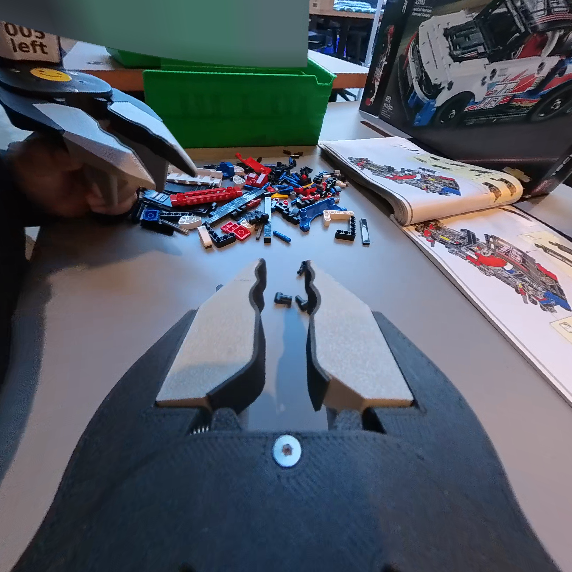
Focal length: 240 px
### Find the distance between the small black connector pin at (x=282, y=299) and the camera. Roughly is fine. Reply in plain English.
Roughly 21 cm.

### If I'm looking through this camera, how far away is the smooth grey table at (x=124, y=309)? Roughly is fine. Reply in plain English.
Depth: 20 cm.

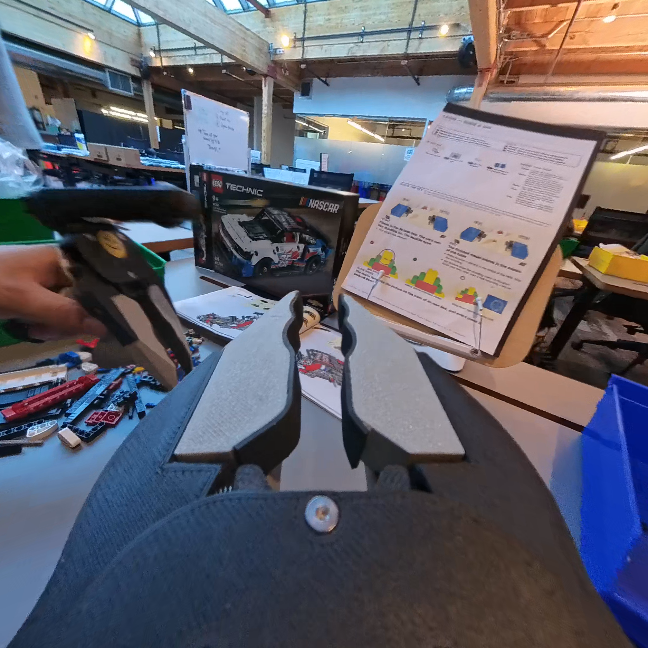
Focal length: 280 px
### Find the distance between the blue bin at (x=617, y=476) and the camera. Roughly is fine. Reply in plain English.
Roughly 26 cm.

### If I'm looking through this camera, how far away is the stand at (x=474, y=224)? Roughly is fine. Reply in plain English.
Depth: 48 cm.

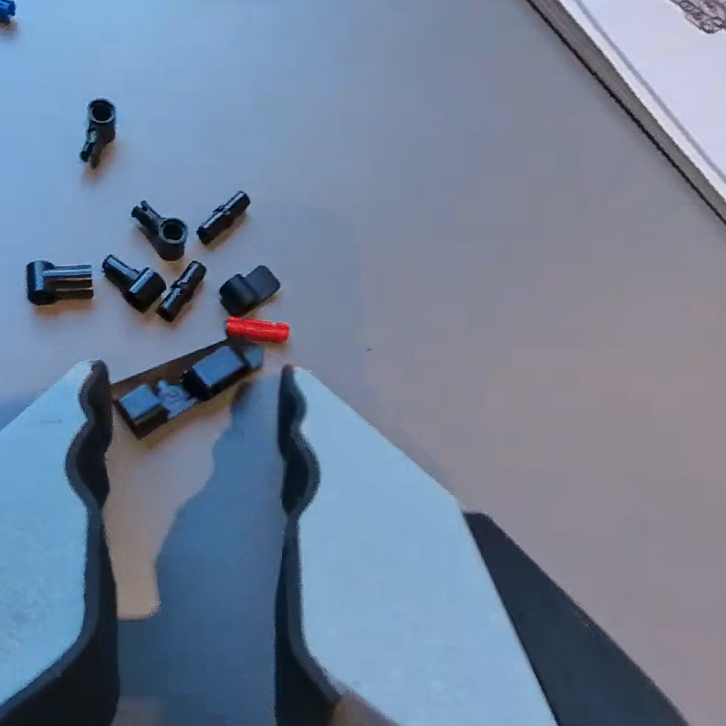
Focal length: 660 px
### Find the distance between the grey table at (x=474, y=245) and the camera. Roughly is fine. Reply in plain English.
Roughly 20 cm.

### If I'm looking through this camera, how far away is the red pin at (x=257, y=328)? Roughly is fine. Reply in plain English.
Depth: 16 cm.

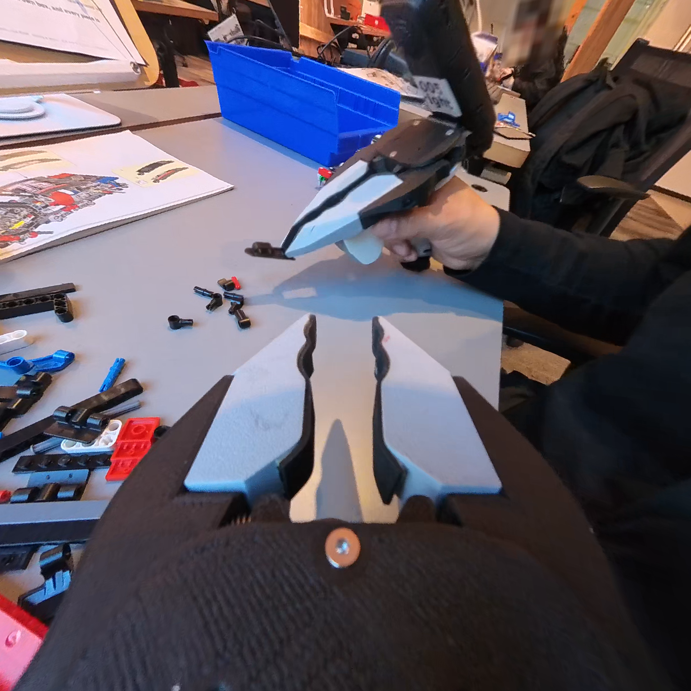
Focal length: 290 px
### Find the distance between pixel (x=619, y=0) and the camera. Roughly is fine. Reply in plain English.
Roughly 231 cm.

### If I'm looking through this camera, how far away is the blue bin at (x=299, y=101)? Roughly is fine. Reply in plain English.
Depth: 45 cm.

